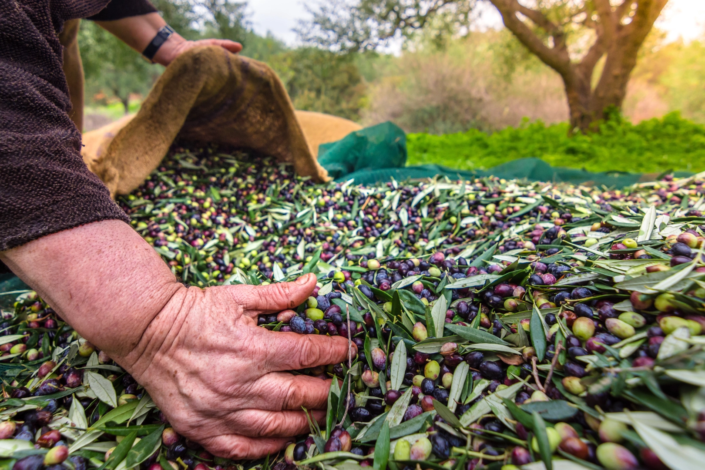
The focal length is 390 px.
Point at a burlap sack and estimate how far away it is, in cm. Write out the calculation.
Pixel: (305, 118)
Edge pixels: (83, 139), (360, 127)
Size in pixels = √((360 - 83)² + (139 - 127)²) = 277 px
Actual size ≈ 62.0 cm
Depth = focal length · actual size / size in pixels = 390 · 62.0 / 277 = 87.3 cm
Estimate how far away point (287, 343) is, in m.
0.259
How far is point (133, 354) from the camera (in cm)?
24.8
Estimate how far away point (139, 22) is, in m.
0.466
